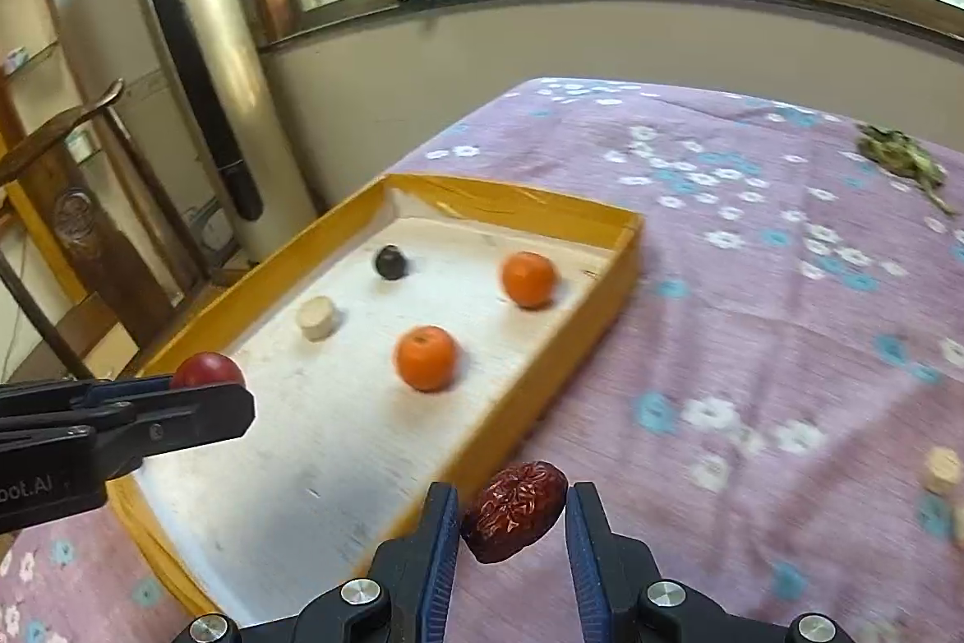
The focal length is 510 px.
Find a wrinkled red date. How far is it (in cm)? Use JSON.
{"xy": [515, 511], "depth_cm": 11.9}
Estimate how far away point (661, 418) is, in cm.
23.7
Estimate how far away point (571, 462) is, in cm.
23.2
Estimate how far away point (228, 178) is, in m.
1.608
